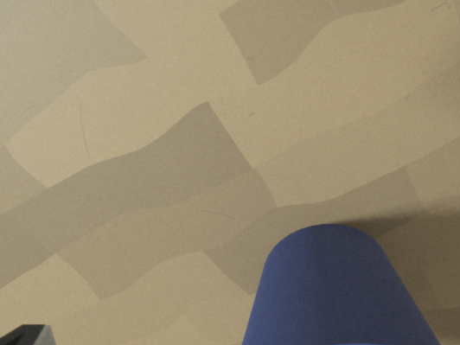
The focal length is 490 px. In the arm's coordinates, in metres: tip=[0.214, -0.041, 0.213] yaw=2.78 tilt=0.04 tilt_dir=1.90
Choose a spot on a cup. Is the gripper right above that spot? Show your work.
Cup: at (338, 311)
Going straight down, the gripper lands at: (275, 100)
Gap right in the image ≈ 0.021 m
Gap up in the image ≈ -0.047 m
Image right, in the arm's axes = (cos(yaw), sin(yaw)) = (cos(2.78), sin(2.78)) = (-0.935, 0.354)
Image up, in the arm's axes = (-sin(yaw), cos(yaw)) = (-0.354, -0.935)
Move = gap right × image right + gap up × image up = 0.021 × (-0.935, 0.354) + (-0.047) × (-0.354, -0.935) = (-0.003, 0.051) m
Target = tip + move = (0.214, -0.041) + (-0.003, 0.051) = (0.211, 0.010) m
Length of the move = √((-0.003)² + 0.051²) = 0.051 m
Lined up (within 0.02 m)? 0.051 ≥ 0.02, so no
